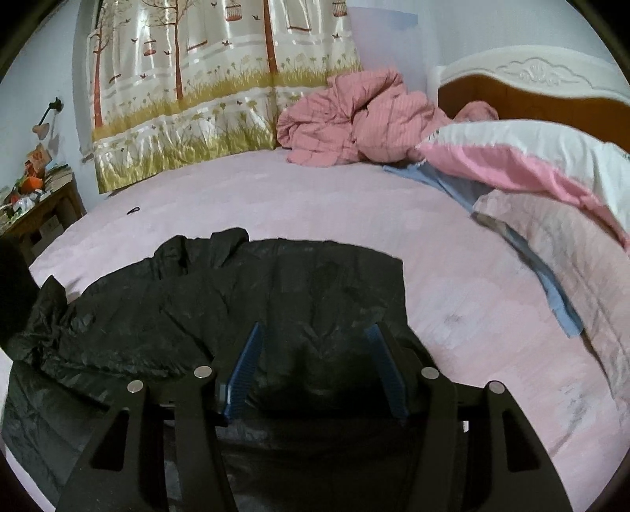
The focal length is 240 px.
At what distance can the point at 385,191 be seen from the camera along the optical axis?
1.791ft

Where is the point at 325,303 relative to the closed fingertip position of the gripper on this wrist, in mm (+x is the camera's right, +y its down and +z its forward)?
(10, 3, 104)

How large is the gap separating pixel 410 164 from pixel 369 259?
0.521 m

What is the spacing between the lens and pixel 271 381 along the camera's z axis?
0.555ft

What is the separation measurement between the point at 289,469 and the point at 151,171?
1455 mm

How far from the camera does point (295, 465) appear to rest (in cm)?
11.9

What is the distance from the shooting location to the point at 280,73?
2.932 feet

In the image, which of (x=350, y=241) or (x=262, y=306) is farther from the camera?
(x=350, y=241)

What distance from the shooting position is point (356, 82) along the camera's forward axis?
69.6 centimetres

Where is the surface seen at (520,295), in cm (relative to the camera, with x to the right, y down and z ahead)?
(27.7, 4.5, 23.4)

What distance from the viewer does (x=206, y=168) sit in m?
0.945

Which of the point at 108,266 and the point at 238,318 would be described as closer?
the point at 238,318

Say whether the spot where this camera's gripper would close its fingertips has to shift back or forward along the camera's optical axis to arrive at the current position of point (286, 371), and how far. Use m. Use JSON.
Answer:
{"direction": "forward", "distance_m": 0.046}

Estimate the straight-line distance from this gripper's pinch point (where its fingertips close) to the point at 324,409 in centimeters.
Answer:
7.3

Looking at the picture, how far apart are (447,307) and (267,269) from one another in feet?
0.734

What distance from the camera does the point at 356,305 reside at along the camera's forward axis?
0.704 ft

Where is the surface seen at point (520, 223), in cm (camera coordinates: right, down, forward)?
(33.0, -6.3, 27.7)

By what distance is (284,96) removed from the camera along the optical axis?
972mm

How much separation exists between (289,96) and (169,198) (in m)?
0.758

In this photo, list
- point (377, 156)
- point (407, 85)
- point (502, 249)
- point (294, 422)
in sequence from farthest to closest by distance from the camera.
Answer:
1. point (407, 85)
2. point (377, 156)
3. point (502, 249)
4. point (294, 422)

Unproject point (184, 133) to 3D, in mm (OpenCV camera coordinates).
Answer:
(-683, -683, 1010)

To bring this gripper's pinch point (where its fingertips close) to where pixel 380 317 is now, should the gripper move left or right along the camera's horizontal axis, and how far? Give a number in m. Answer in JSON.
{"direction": "right", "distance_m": 0.056}

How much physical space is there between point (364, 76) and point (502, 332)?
0.914 meters

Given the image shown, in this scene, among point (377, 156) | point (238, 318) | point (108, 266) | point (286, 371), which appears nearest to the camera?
point (286, 371)

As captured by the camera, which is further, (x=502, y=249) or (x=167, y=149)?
(x=167, y=149)

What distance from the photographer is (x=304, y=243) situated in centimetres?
32.7

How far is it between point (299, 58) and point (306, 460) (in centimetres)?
133.4
